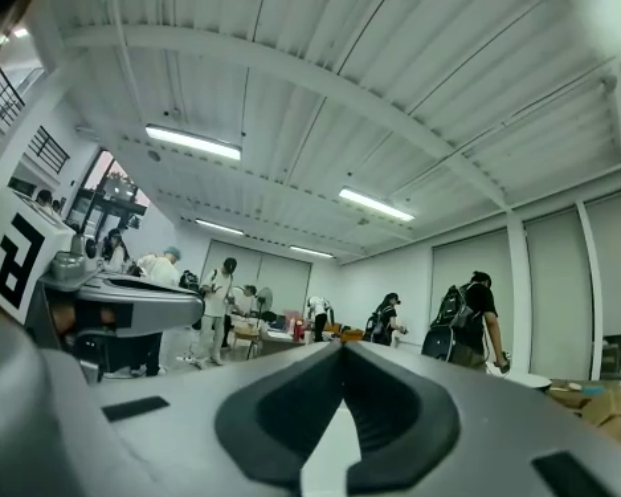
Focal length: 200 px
Between the spot at column 311, row 97 and the spot at column 334, row 145, what's closest to the camera?
(a) the spot at column 334, row 145
(b) the spot at column 311, row 97
Answer: (b) the spot at column 311, row 97
Between the spot at column 286, row 151 and the spot at column 212, row 168, what's closest to the camera?
(a) the spot at column 212, row 168
(b) the spot at column 286, row 151
Answer: (b) the spot at column 286, row 151
Between the spot at column 299, row 196 and the spot at column 395, row 121, what's closest to the camera?
(a) the spot at column 299, row 196
(b) the spot at column 395, row 121
Answer: (b) the spot at column 395, row 121
Distance of the spot at column 311, row 97 relative to the spot at column 395, row 121?
(a) 1.73 metres
(b) 0.37 metres
(c) 0.80 metres
Answer: (c) 0.80 metres
How far from the camera would you say the spot at column 495, row 97 is?
(a) 0.98 metres
(b) 1.83 metres
(c) 0.28 metres
(d) 0.52 metres
Answer: (a) 0.98 metres
Compute the norm of the vector from the spot at column 286, row 151 to the spot at column 299, row 196.
(a) 2.07 metres
(b) 0.95 metres
Answer: (b) 0.95 metres
